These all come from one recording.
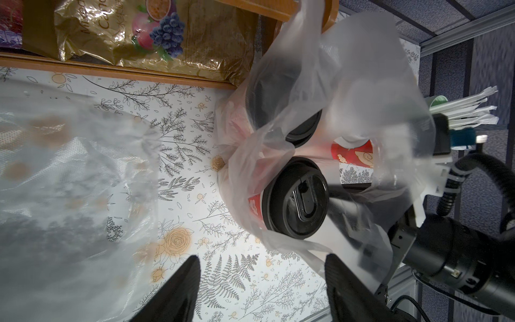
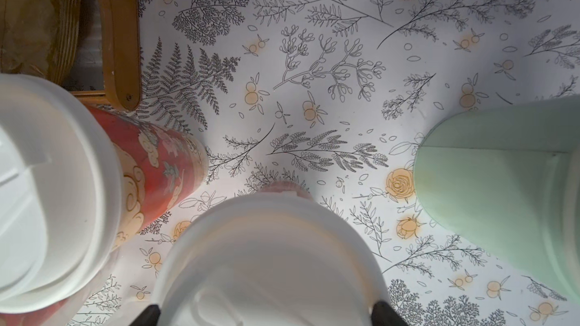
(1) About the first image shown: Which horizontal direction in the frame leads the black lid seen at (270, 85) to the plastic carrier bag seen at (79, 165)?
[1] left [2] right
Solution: [1] left
